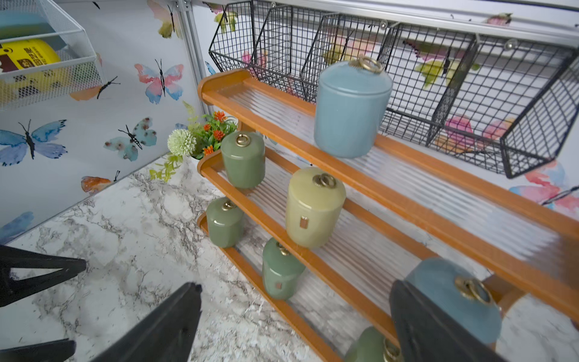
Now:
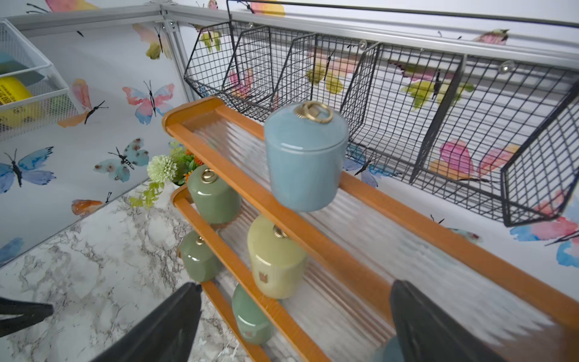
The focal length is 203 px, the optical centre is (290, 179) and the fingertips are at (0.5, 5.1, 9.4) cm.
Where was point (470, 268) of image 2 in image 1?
[491, 202]
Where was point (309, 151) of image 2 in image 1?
[364, 95]
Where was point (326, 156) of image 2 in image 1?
[377, 101]
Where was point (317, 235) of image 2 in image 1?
[362, 176]
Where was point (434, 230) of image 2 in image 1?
[458, 174]
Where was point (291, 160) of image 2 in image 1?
[347, 103]
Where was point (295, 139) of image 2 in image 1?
[351, 84]
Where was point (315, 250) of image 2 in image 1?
[364, 186]
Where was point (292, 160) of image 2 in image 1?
[348, 103]
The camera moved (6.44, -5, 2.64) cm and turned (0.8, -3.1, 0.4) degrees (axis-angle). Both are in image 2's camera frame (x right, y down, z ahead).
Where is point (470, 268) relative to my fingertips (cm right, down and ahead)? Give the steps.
Same point in image 1: (491, 202)
Lens distortion: small
With the camera's turn undone = (491, 202) rotated by (-0.8, 3.1, -0.4) degrees = (515, 205)
Disparity in y = 205 − 268 = -63 px
Pixels from centre = 205 − 179 = 26 px
Depth = (focal length × move down − pixels from centre × move ahead) ÷ disparity = (203 × (-5) − 26 × 2.64) ÷ (-63) = (-1015 − 68.64) ÷ (-63) = -1083.64 ÷ (-63) = 17.2 cm
Right of the camera ≈ 15.3 cm
Down from the camera ≈ 7.1 cm
Offset = (right, down, depth) − fingertips = (15.3, 7.1, 17.2) − (0.5, 5.1, 9.4) = (14.8, 2.0, 7.8) cm
Between the fingers? no
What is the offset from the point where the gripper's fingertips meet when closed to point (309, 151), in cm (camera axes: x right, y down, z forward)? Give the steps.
Same point in image 1: (364, 95)
Lens distortion: small
With the camera's turn undone = (364, 95) rotated by (-0.8, 3.1, -0.4) degrees = (376, 96)
Disparity in x = 376 − 309 = 67 px
Pixels from centre = 376 − 290 = 86 px
Depth = (focal length × move right − pixels from centre × move ahead) ÷ disparity = (203 × 6.44 − 86 × 2.64) ÷ 67 = (1307.32 − 227.04) ÷ 67 = 1080.28 ÷ 67 = 16.1 cm
Right of the camera = (x − centre x) × depth ÷ focal length = (309 − 290) × 16.1 ÷ 203 = 1.5 cm
Down from the camera = (y − centre y) × depth ÷ focal length = (151 − 179) × 16.1 ÷ 203 = -2.2 cm
Offset = (right, down, depth) − fingertips = (1.5, -2.2, 16.1) − (0.5, 5.1, 9.4) = (1.0, -7.3, 6.7) cm
Between the fingers? no
